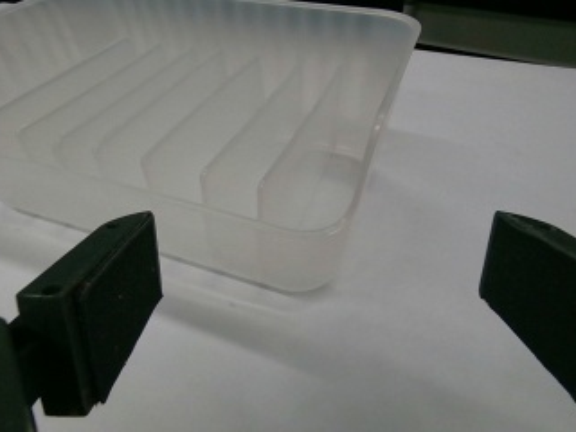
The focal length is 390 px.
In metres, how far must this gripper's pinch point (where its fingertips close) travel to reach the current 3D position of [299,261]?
0.051

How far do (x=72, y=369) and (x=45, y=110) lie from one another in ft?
0.674

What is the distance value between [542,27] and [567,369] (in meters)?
1.699

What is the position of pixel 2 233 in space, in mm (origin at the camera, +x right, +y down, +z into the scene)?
(-163, 10, 220)

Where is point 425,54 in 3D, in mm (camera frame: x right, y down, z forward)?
(141, -165, 400)

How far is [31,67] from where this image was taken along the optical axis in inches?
9.55

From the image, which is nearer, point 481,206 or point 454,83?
point 481,206

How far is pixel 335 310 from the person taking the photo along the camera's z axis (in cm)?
18.4

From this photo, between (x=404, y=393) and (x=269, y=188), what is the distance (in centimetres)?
9.9

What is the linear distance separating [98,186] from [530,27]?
167.5 cm

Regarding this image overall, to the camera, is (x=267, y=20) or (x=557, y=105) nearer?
(x=267, y=20)

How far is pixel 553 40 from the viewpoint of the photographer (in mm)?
1384

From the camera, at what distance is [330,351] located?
0.555 feet

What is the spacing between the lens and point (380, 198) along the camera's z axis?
24.1 cm

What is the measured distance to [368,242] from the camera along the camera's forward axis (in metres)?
0.215

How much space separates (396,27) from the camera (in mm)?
210

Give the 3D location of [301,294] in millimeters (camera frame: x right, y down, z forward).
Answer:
(7, 38, 190)

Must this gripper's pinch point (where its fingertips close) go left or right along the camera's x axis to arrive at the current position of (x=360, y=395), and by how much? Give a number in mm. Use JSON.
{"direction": "right", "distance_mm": 21}

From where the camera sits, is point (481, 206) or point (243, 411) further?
point (481, 206)

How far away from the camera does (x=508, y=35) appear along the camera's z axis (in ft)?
4.674

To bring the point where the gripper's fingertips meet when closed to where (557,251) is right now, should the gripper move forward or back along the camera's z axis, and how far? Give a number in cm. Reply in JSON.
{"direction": "back", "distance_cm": 3.5}

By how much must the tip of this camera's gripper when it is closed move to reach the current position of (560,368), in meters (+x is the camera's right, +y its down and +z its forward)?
(0.046, 0.021, -0.036)

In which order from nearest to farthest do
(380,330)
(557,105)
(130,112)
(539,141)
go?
(380,330)
(130,112)
(539,141)
(557,105)

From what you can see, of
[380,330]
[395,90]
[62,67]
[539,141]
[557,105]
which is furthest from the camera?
[557,105]

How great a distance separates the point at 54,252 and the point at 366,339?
16.9cm

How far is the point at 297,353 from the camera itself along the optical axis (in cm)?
16.9
